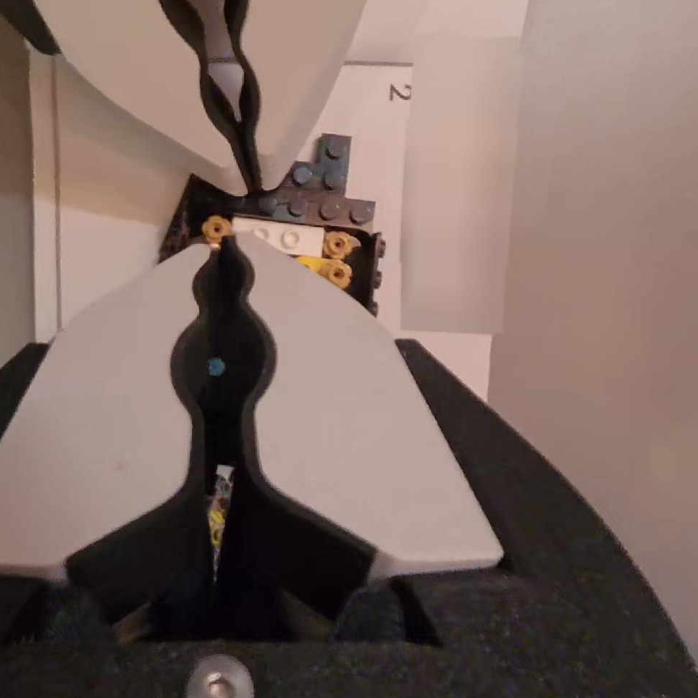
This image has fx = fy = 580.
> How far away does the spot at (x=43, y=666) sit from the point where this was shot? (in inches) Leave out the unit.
2.0
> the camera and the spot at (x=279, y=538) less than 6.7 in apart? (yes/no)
yes
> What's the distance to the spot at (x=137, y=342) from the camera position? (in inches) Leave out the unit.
3.5
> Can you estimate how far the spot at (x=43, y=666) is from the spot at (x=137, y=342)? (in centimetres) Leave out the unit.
5.0
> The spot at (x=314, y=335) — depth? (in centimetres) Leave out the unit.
9.7
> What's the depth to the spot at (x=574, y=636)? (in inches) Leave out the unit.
2.6
